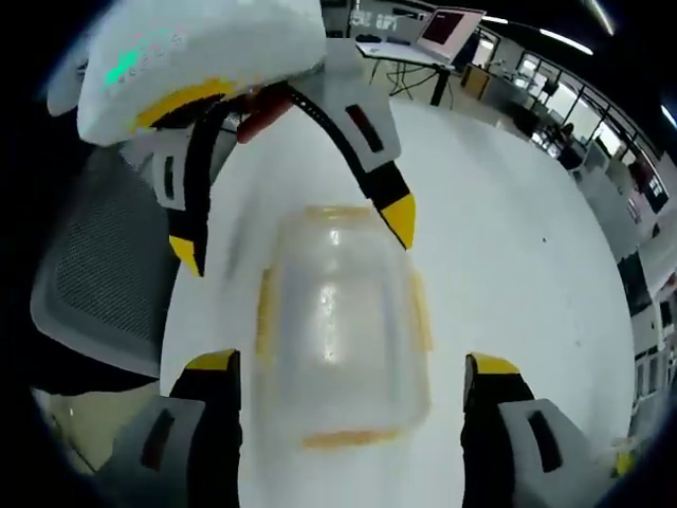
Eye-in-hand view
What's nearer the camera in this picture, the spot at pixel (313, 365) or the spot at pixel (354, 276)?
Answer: The spot at pixel (313, 365)
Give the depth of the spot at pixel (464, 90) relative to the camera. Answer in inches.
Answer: 123 in
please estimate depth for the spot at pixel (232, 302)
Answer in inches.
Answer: 8 in
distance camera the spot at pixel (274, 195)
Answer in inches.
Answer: 11 in
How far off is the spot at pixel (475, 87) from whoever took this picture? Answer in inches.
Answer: 111 in
